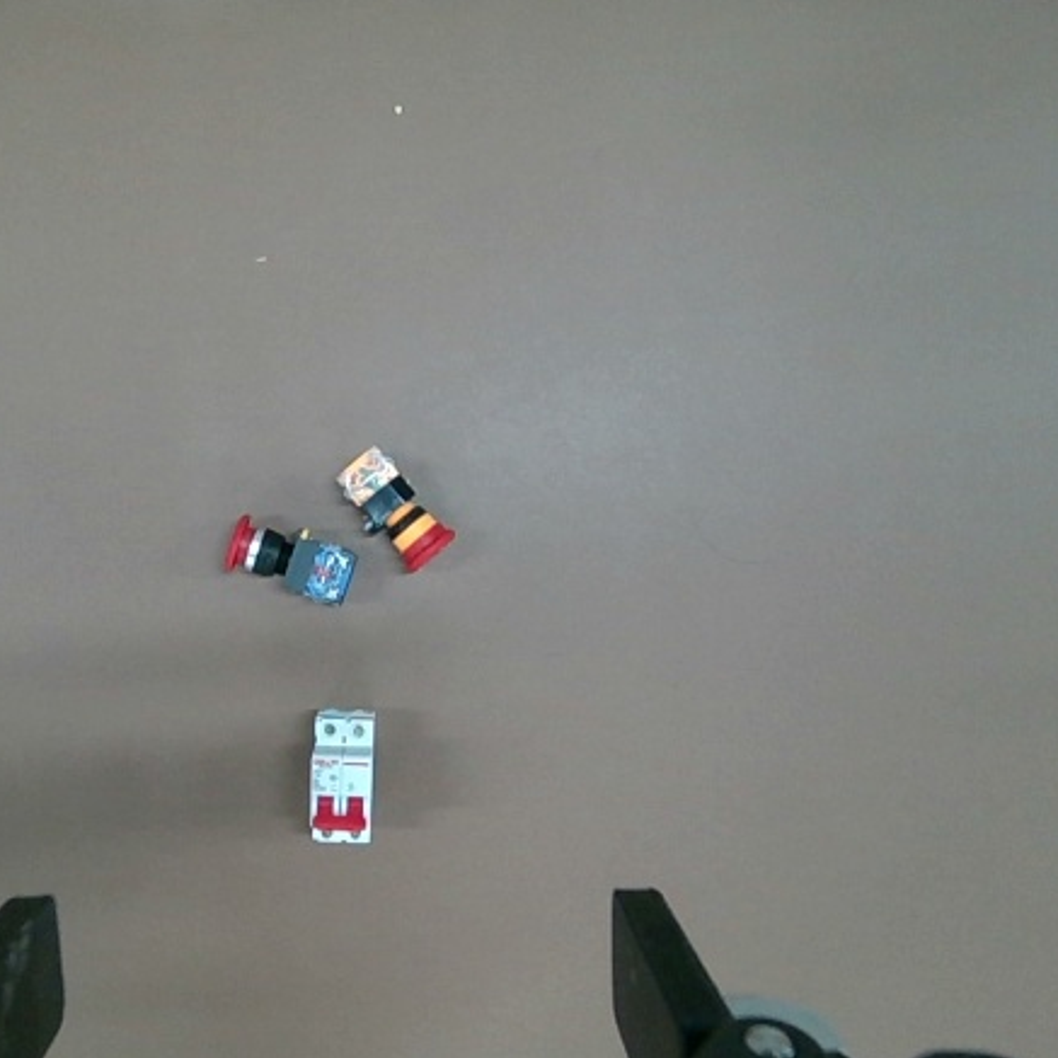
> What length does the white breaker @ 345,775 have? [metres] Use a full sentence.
Taking its longest dimension, the white breaker @ 345,775 measures about 0.078m.
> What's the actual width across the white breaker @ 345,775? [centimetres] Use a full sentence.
The white breaker @ 345,775 has a width of 3.7cm.
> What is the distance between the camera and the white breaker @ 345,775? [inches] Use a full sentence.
From the viewpoint of this photo, the white breaker @ 345,775 is 21.6in away.
